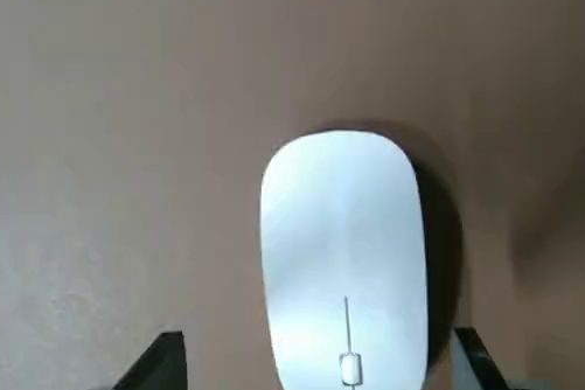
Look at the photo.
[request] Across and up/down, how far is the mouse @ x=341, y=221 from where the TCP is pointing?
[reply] Pointing the fingers straight at the mouse @ x=341, y=221 calls for a shift of 0.007 m right and 0.038 m up.
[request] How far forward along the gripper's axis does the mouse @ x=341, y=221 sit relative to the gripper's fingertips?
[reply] Depth-wise, along the approach, the mouse @ x=341, y=221 lies in front of the fingers by 0.008 m.
